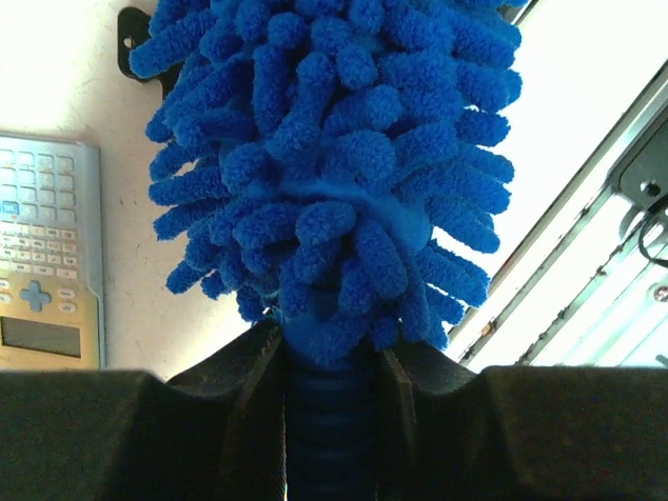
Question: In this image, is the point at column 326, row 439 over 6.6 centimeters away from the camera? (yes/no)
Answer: yes

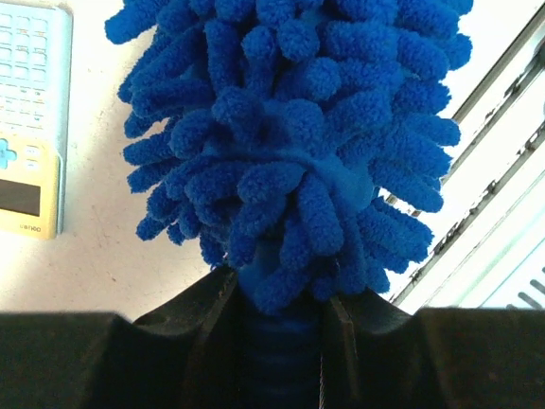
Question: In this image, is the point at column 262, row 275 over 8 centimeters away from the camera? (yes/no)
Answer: yes

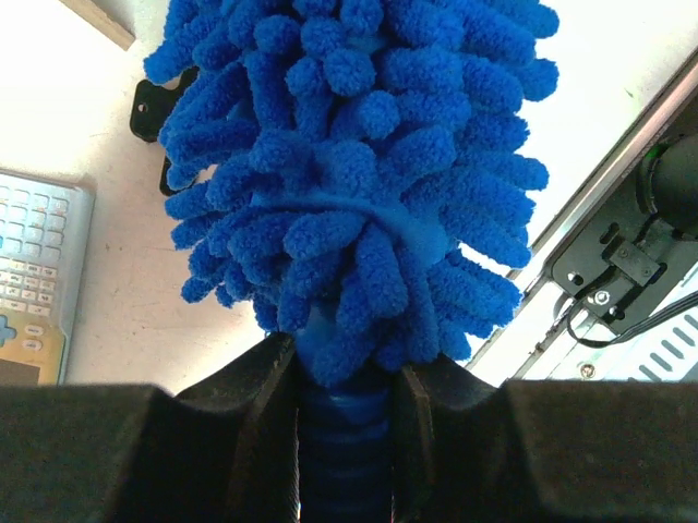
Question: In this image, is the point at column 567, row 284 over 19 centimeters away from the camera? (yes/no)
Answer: yes

